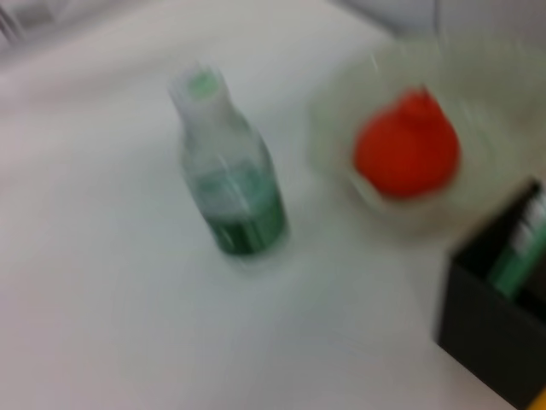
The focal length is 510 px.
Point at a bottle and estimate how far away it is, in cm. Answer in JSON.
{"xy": [229, 183], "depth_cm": 32.9}
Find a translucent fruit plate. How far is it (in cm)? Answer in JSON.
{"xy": [333, 120], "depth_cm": 47.5}
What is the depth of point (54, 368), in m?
0.37
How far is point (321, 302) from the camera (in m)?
0.37
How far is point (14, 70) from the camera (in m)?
0.65
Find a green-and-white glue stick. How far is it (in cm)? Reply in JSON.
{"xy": [520, 251], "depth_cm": 24.8}
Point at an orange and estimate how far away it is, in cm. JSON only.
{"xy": [405, 154], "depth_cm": 39.3}
